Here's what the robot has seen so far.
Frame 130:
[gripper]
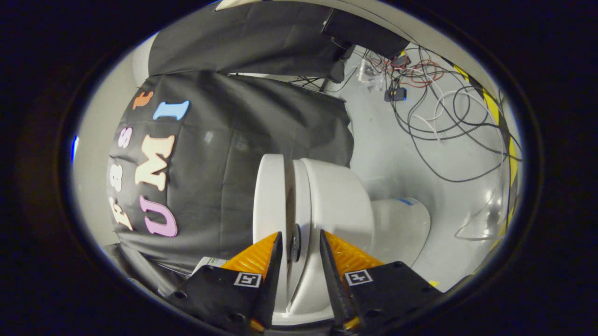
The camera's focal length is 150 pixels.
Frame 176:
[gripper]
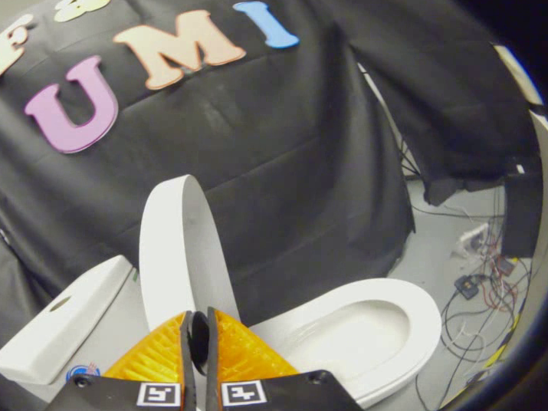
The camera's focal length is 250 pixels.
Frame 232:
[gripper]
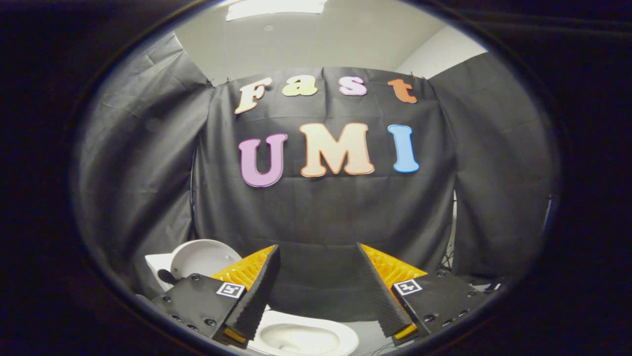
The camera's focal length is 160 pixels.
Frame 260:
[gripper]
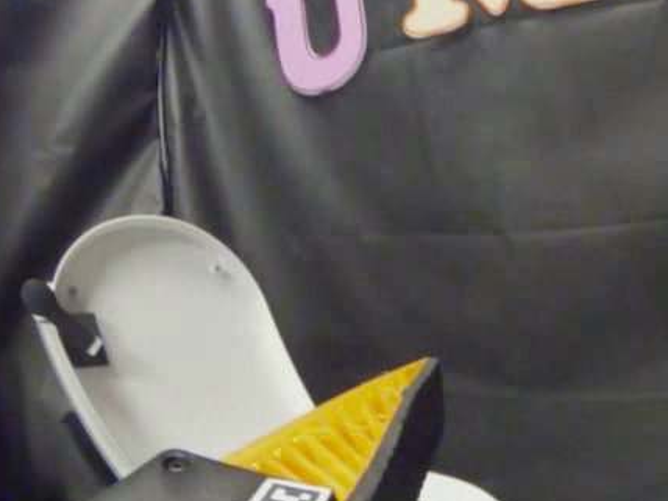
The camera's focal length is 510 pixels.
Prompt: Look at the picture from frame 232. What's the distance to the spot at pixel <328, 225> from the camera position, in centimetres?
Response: Around 72.3 cm

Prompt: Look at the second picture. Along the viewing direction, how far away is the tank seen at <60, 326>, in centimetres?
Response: Around 19.2 cm

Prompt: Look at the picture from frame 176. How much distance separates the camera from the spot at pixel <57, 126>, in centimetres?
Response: Around 50.2 cm

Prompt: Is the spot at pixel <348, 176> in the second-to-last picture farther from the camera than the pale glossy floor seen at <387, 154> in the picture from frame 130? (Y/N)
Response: Y

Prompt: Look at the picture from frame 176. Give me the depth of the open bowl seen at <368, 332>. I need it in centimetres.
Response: Around 37.0 cm

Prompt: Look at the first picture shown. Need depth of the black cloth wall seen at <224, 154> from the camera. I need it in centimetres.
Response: Around 72.1 cm

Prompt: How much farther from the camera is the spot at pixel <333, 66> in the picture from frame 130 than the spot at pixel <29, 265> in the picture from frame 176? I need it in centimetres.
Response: 43.6 cm

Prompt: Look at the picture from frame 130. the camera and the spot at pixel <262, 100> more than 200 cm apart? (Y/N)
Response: N

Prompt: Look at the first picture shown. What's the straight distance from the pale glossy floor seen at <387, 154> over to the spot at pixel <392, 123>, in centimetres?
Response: Around 14.2 cm

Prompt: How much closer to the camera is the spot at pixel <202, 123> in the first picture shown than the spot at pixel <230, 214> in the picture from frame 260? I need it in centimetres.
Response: 47.4 cm

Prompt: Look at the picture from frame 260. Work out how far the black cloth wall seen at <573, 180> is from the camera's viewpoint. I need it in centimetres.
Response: Around 68.0 cm

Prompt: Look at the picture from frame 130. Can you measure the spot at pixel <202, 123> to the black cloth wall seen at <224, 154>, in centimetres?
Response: Around 26.8 cm

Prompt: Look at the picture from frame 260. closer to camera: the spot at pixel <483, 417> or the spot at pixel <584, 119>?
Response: The spot at pixel <584, 119>

